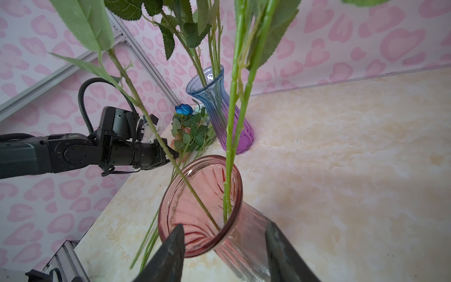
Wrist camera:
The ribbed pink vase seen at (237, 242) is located 11 cm from the end effector's fingertips.
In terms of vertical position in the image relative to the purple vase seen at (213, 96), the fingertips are further down.
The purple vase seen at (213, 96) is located 30 cm from the end effector's fingertips.
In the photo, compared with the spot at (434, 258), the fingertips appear higher.
